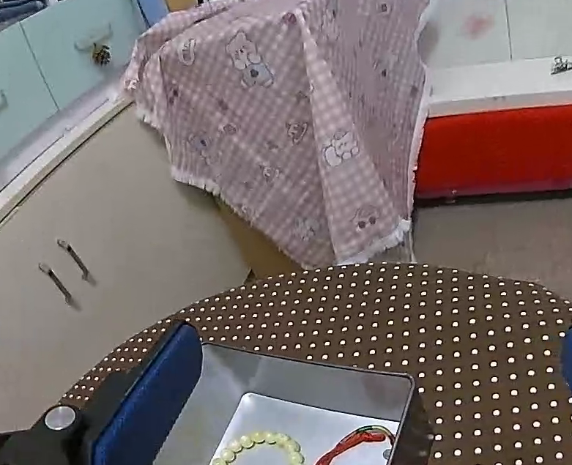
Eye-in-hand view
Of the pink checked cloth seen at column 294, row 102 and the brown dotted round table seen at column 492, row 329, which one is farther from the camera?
pink checked cloth
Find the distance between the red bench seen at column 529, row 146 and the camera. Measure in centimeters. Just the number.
117.3
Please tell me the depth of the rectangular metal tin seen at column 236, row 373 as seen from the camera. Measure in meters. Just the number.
0.300
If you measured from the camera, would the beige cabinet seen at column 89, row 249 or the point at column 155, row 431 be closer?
point at column 155, row 431
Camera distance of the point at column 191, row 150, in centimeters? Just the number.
113.3
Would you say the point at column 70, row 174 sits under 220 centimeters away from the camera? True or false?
True.
